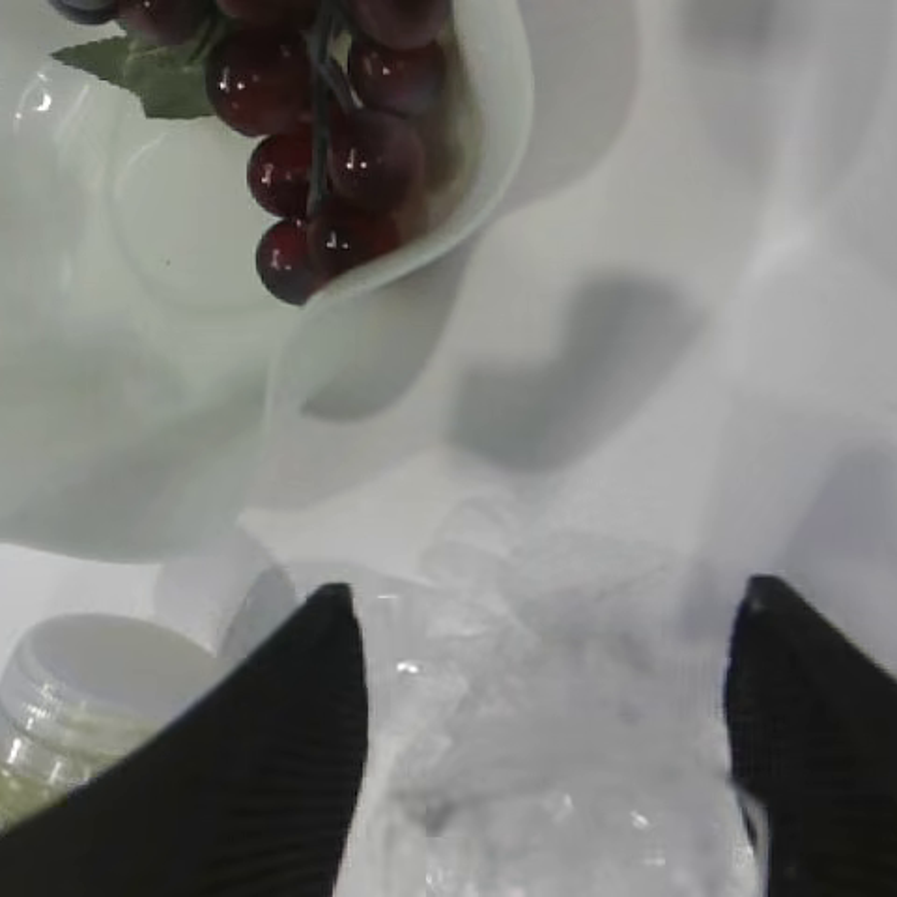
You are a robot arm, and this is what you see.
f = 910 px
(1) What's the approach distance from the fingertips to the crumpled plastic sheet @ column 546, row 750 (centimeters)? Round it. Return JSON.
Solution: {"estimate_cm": 3}
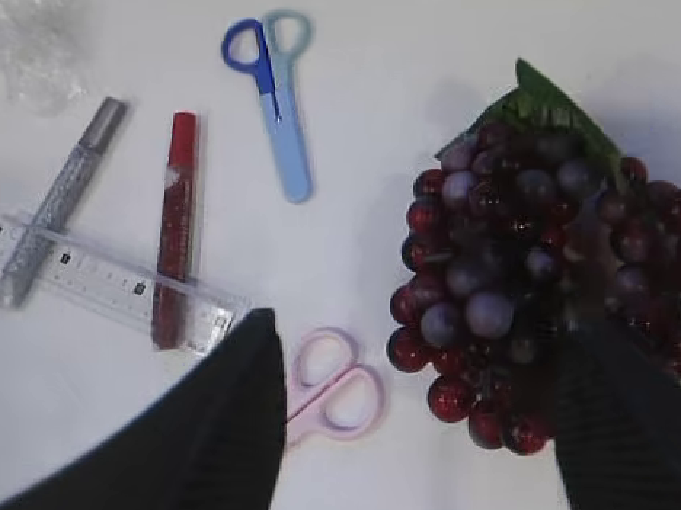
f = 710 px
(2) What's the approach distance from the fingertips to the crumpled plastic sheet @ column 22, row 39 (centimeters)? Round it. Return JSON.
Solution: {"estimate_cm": 37}
